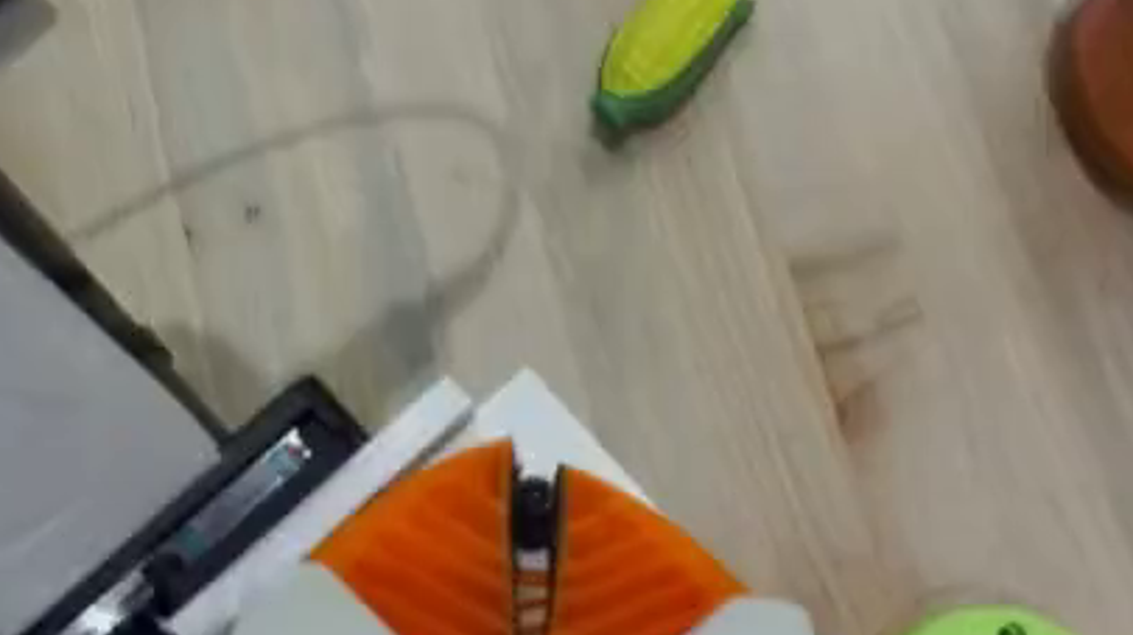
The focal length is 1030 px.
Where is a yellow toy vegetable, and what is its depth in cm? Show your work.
Position in the image: (672, 34)
Opposite edges: (633, 11), (705, 72)
Span in the image = √((705 - 633)² + (72 - 11)²) = 94 px
Physical span ≈ 3.6 cm
Depth = focal length × physical span / span in the image = 1030 × 3.6 / 94 = 39.4 cm
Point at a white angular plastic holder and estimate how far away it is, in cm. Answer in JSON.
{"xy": [407, 443], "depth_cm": 20.6}
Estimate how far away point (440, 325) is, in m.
0.400
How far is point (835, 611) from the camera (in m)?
0.383
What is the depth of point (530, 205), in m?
0.409
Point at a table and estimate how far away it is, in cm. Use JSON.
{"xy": [432, 102], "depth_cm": 41.6}
